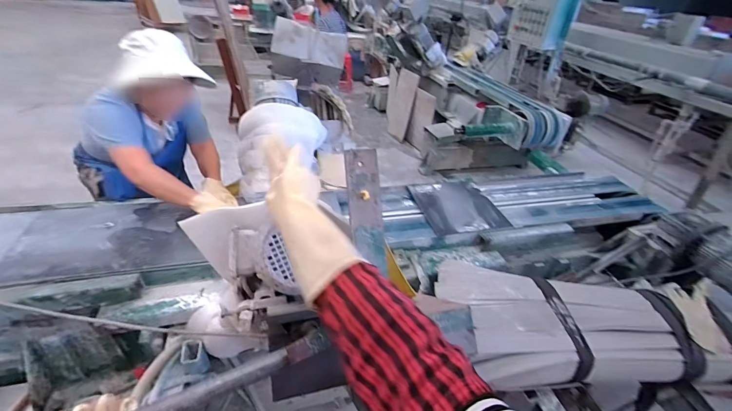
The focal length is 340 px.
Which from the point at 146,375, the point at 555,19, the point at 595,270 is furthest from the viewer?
the point at 555,19

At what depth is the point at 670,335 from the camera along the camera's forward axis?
0.914m

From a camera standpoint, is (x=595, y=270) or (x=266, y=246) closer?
(x=266, y=246)

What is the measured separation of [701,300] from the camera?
3.407 ft

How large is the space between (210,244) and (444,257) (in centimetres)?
72.6

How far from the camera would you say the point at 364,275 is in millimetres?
358

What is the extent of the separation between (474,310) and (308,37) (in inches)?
39.31

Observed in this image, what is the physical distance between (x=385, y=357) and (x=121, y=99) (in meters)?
1.120

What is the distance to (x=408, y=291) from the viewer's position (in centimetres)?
69.3

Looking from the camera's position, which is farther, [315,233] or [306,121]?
[306,121]

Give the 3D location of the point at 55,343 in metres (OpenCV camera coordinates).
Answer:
(-0.790, 0.351, 0.861)

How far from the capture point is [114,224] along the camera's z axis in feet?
3.237

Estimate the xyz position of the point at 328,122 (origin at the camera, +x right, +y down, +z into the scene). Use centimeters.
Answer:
(-15.3, -34.1, 138.7)

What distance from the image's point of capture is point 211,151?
122.5cm

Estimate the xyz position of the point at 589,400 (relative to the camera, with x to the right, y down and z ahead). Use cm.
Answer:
(72.2, 62.9, 109.2)

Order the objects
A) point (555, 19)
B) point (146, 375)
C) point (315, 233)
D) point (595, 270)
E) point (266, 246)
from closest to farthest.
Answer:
1. point (315, 233)
2. point (266, 246)
3. point (146, 375)
4. point (595, 270)
5. point (555, 19)

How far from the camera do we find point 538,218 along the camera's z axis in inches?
49.30

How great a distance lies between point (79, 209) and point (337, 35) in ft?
3.226

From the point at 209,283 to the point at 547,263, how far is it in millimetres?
1174

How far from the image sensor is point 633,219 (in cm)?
137.8

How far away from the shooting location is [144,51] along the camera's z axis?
957 mm

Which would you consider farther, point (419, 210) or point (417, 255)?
point (419, 210)

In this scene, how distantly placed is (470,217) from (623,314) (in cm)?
50.6
